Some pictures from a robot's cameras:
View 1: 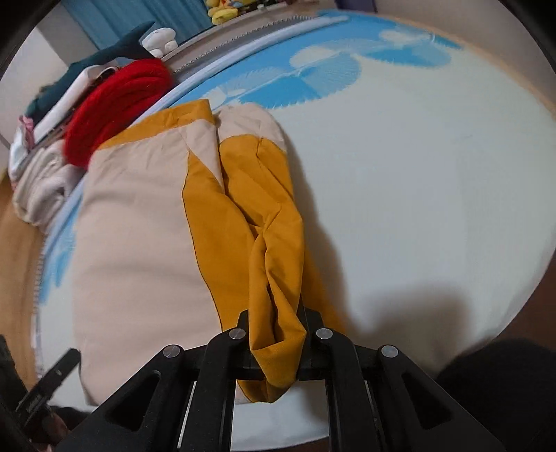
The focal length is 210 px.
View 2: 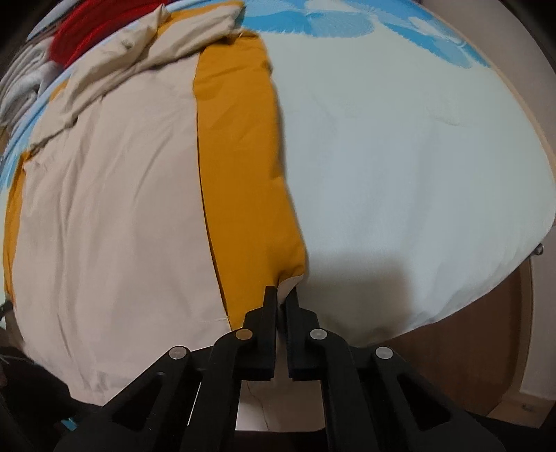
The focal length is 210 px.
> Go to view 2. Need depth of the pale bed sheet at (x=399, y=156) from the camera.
16.2 centimeters.
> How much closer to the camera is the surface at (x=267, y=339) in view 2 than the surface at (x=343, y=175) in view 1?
13.5 centimeters.
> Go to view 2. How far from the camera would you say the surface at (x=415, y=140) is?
16.6 centimeters.
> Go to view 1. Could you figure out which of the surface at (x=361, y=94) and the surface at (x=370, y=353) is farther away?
The surface at (x=361, y=94).
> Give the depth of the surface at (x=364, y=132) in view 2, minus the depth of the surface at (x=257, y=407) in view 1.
2.6 centimeters.
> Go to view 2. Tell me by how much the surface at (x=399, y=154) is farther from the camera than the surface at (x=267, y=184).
3.2 centimeters.
